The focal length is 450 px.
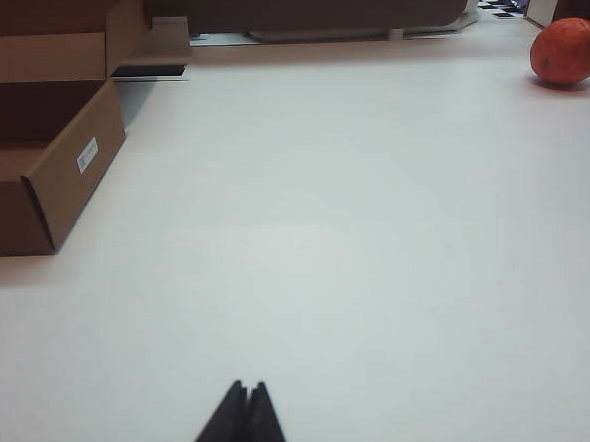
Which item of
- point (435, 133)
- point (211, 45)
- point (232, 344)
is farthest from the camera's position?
point (211, 45)

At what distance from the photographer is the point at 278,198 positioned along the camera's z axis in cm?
37.4

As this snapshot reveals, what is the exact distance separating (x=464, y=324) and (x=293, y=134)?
27.2 centimetres

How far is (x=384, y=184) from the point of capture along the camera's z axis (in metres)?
0.389

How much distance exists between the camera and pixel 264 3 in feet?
2.236

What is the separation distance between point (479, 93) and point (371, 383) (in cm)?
43.1

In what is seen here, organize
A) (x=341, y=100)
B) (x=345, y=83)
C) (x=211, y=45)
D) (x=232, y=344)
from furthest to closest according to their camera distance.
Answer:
(x=211, y=45) → (x=345, y=83) → (x=341, y=100) → (x=232, y=344)

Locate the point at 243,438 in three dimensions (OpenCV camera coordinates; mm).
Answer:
(-12, 49, 102)

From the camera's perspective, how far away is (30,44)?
1.770 feet

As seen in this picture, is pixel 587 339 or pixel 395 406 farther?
pixel 587 339

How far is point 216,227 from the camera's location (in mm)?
344

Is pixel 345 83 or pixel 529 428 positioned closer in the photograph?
pixel 529 428

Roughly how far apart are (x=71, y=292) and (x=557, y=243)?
1.085 feet

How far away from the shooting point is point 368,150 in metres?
0.439

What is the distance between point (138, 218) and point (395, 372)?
0.225 m

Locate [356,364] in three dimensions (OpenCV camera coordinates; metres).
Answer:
(0.033, 0.077, 0.245)

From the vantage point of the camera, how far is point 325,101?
538 mm

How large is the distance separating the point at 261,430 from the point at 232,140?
0.400m

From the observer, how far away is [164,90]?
574mm

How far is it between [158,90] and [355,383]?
46.6cm

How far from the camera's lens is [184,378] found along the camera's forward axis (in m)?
0.239

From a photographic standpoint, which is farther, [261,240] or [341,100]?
[341,100]

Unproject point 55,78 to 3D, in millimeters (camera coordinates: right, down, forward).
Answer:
(-229, -136, 437)
